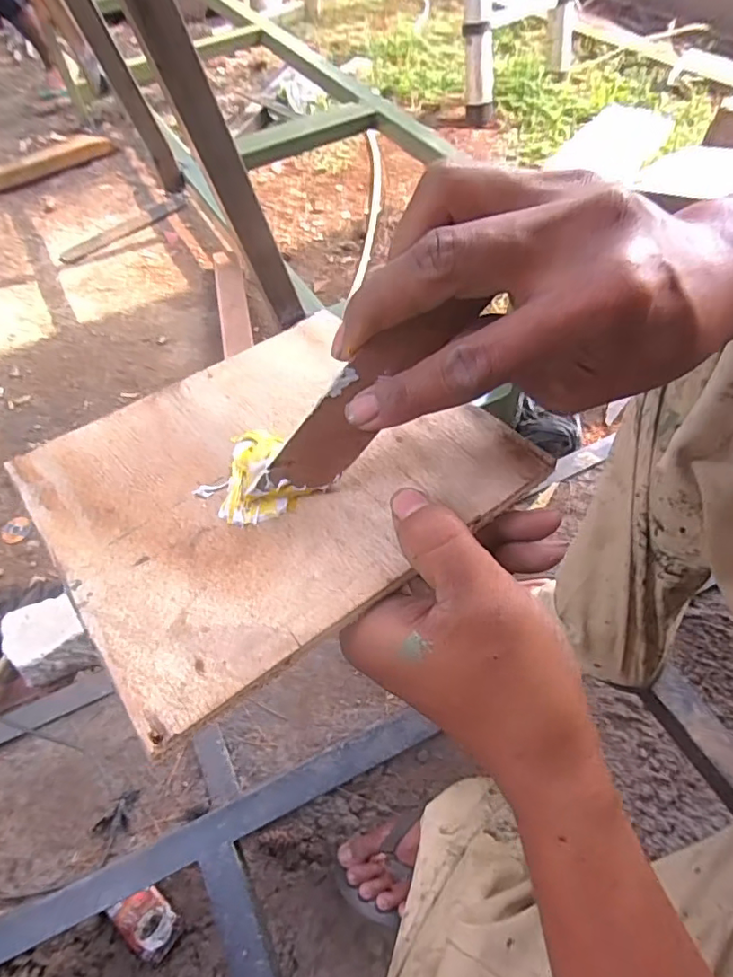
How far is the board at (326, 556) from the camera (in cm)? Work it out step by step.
Opposite edges: (110, 677), (551, 458)
True size ≈ 21.3 cm
Size in the image = sqrt((551 - 110)^2 + (677 - 458)^2) = 492 px
Focal length ≈ 540 px
Distance = focal length * true size / size in the image = 540 * 21.3 / 492 = 23.4 cm
